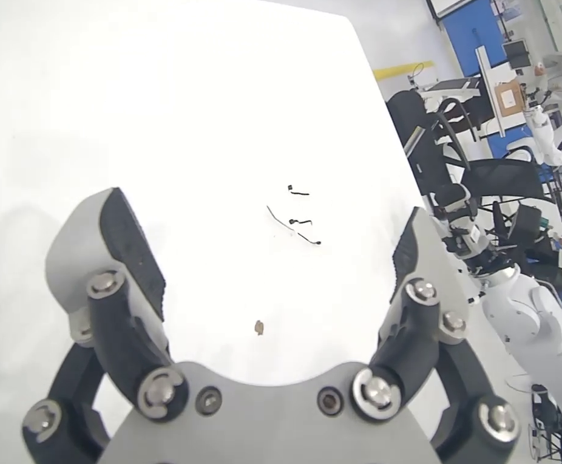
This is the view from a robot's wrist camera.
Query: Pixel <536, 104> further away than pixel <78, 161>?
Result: yes
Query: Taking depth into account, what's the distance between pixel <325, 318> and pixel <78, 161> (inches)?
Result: 12.0
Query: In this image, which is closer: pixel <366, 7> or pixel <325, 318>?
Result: pixel <325, 318>
